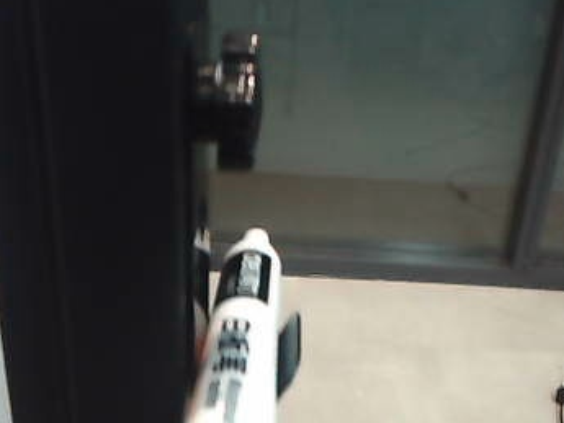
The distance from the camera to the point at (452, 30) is 165.9cm.
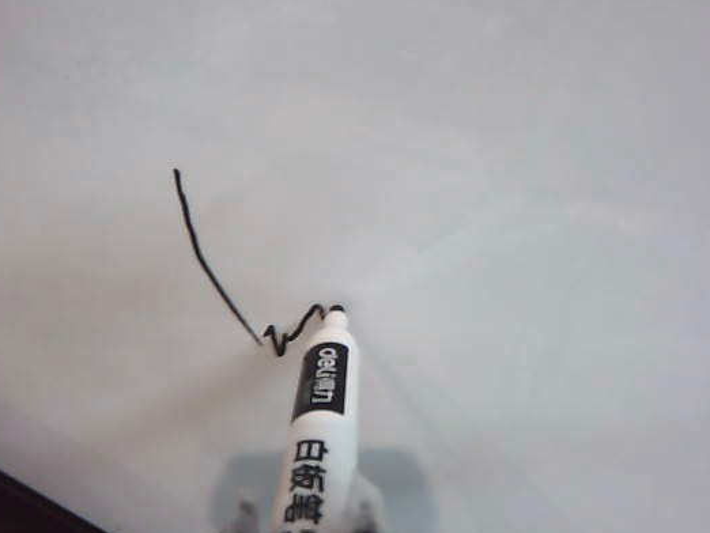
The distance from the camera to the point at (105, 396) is 26.3cm.
